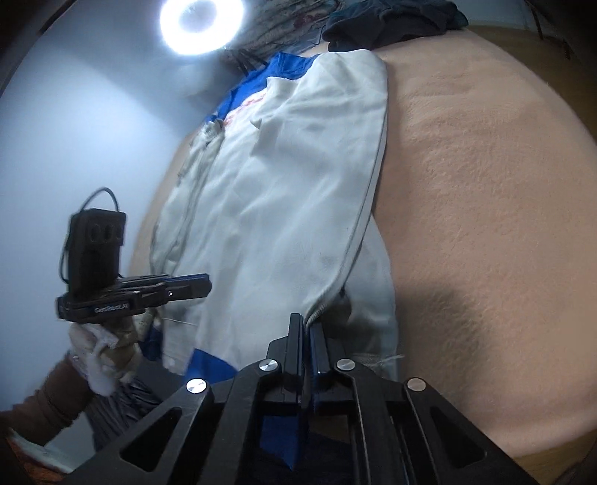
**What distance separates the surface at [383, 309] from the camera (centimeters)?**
12.3 cm

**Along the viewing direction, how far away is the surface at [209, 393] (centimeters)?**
6.0 cm

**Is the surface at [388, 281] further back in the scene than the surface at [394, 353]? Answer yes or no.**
Yes

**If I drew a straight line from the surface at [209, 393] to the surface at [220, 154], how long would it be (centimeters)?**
38.2 cm

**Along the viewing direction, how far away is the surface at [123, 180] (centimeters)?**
52.1 cm

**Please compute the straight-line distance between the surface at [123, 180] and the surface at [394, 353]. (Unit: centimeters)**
77.2 cm

